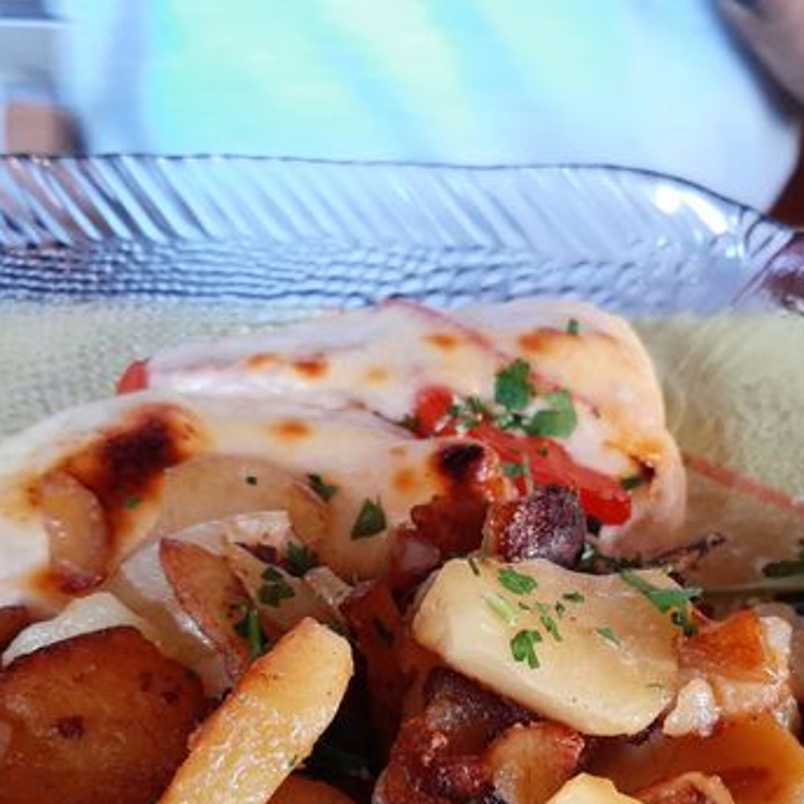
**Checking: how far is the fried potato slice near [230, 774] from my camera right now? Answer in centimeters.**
About 31.5 centimeters from the camera.

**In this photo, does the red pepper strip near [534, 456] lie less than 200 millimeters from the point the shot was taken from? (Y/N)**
N

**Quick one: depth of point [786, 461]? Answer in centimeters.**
Depth: 47.3 centimeters.

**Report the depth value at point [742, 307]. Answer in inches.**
Close to 19.6 inches.

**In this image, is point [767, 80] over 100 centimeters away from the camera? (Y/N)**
N

